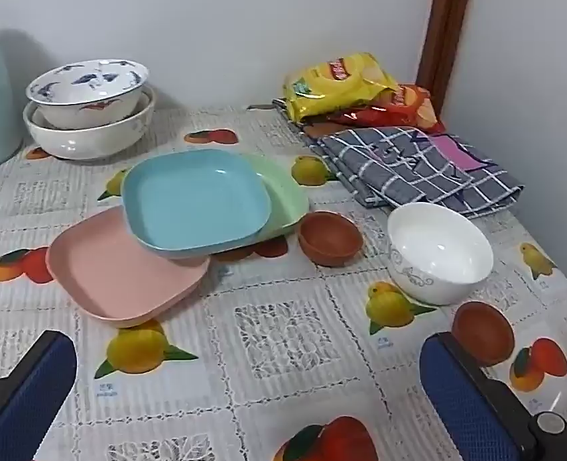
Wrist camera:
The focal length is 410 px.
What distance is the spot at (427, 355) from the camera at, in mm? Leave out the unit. 106
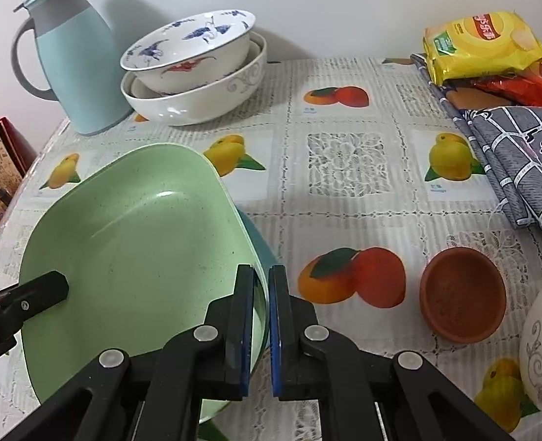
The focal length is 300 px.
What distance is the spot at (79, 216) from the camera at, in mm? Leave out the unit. 162
